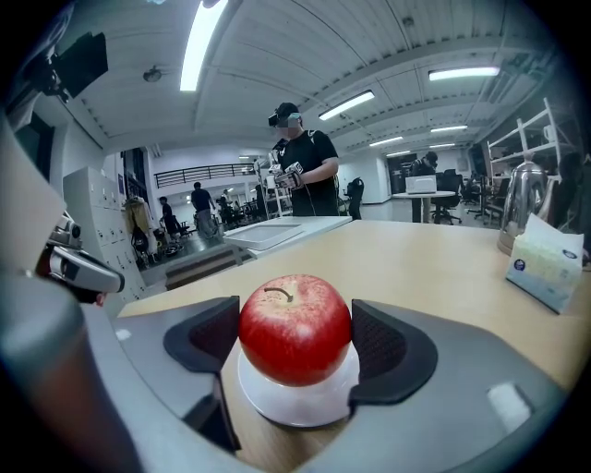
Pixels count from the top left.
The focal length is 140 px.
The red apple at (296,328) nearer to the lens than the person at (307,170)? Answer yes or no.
Yes.
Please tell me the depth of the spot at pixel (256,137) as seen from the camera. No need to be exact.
302 centimeters.
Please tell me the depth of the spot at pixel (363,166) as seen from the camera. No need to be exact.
461 centimeters.
